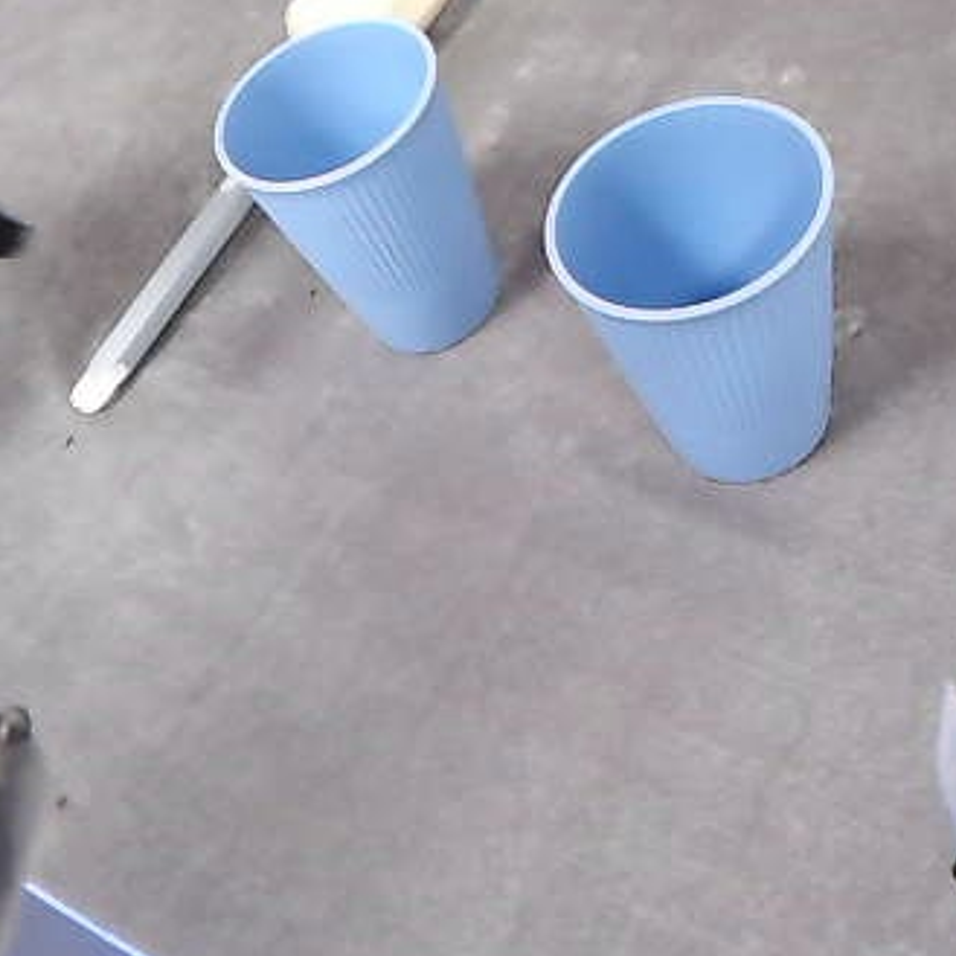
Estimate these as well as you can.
(1) How far into the scene is the ribbed blue cup at <341, 135>, counting from the camera?
[a] 19.3 inches
[b] 11.5 inches
[c] 54.1 inches
[d] 32.3 inches
Solution: [a] 19.3 inches
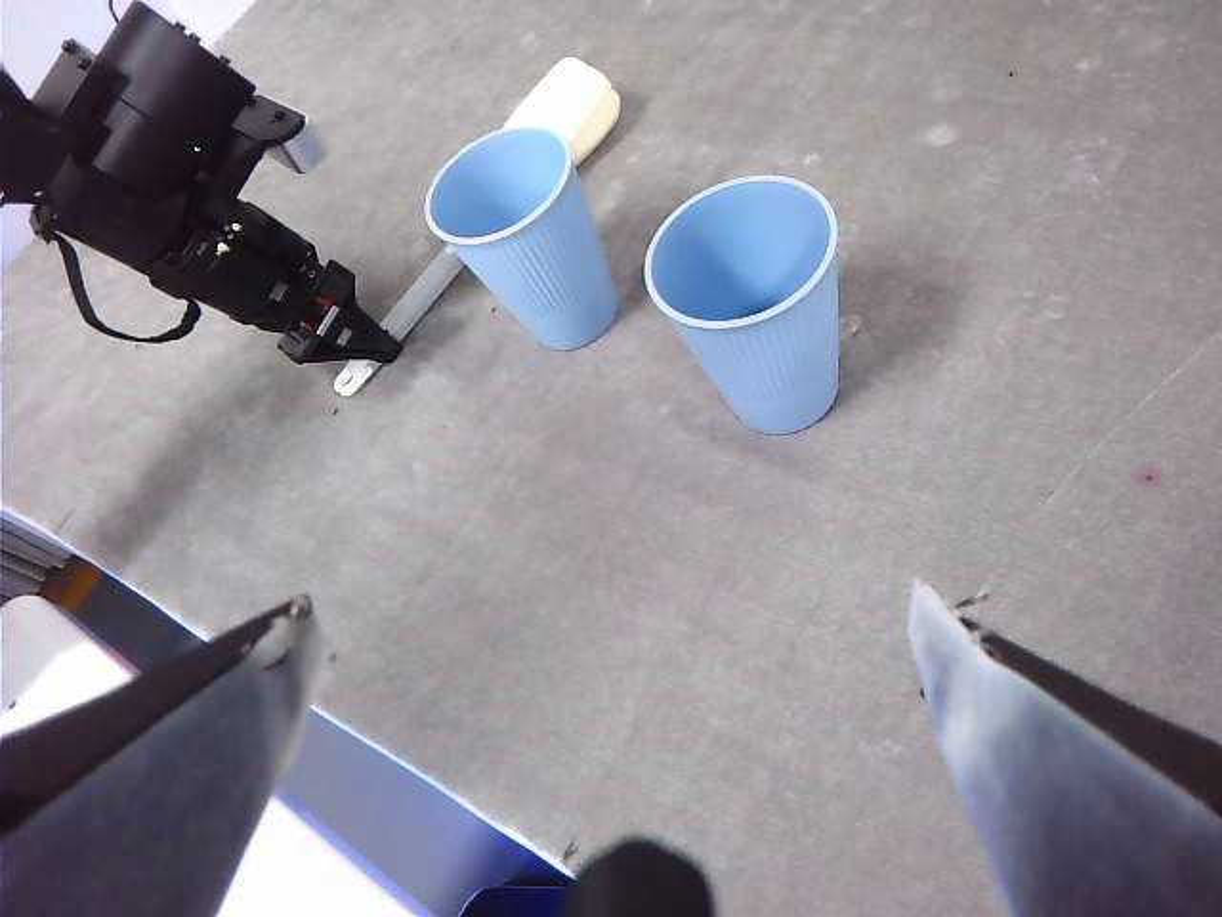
(2) How far into the scene is the ribbed blue cup at <506, 205>, counting from the camera?
[a] 32.6 inches
[b] 18.9 inches
[c] 11.0 inches
Solution: [b] 18.9 inches
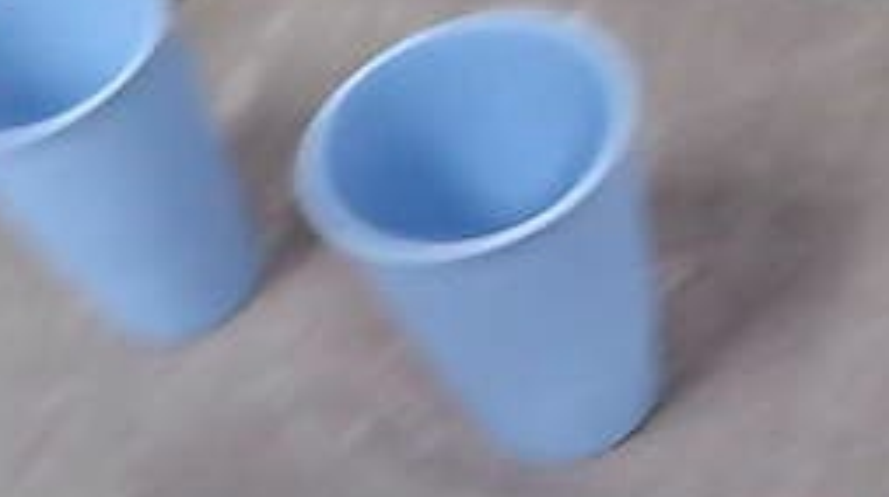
(3) How far into the scene is the cup at <470, 173>, counting from the camera?
[a] 35.8 inches
[b] 74.6 inches
[c] 8.2 inches
[d] 17.1 inches
Solution: [d] 17.1 inches
